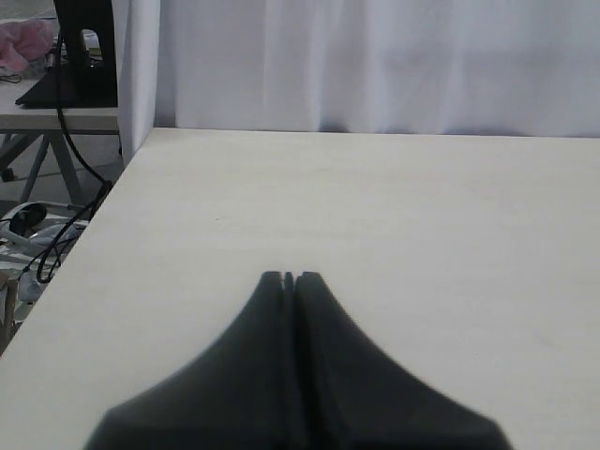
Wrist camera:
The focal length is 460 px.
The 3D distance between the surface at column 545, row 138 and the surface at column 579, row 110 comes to 5.5cm.
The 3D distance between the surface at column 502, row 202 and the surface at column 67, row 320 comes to 44.4cm.
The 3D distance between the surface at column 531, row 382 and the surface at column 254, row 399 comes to 31.4cm.
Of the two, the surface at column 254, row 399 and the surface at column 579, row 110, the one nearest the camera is the surface at column 254, row 399.
